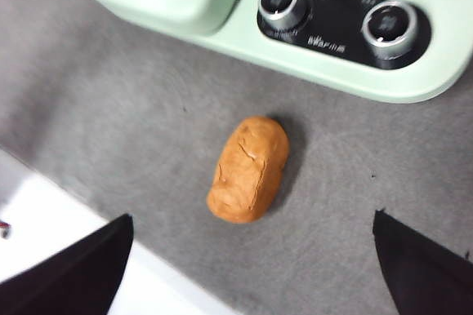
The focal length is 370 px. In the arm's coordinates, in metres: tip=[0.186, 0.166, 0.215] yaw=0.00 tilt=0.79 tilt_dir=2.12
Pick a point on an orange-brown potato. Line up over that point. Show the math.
Orange-brown potato: pixel (253, 158)
Spot straight below the gripper: (367, 237)
Error right in the image ≈ -0.073 m
Error up in the image ≈ 0.059 m
Image right, in the arm's axes = (cos(yaw), sin(yaw)) = (cos(0.00), sin(0.00)) = (1.000, 0.000)
Image up, in the arm's axes = (-sin(yaw), cos(yaw)) = (0.000, 1.000)
Move = error right × image right + error up × image up = -0.073 × (1.000, 0.000) + 0.059 × (0.000, 1.000) = (-0.073, 0.059) m
New position = tip + move = (0.186, 0.166) + (-0.073, 0.059) = (0.113, 0.225) m
Length of the move = √((-0.073)² + 0.059²) = 0.094 m
Lined up to begin with (within 0.02 m)? 0.094 ≥ 0.02, so no
